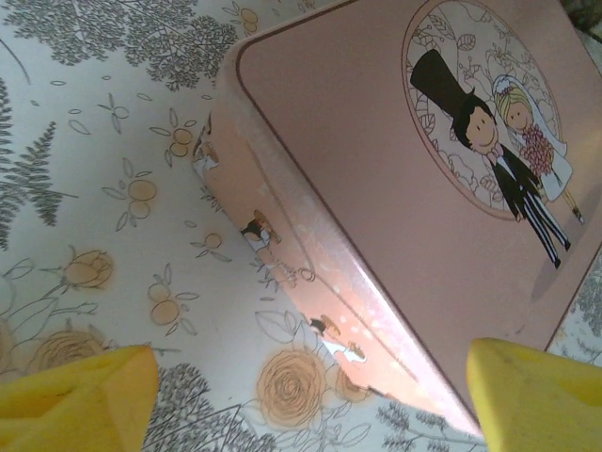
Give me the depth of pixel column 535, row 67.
0.208 metres
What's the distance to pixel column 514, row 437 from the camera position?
0.073 metres
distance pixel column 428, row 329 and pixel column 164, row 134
0.159 metres
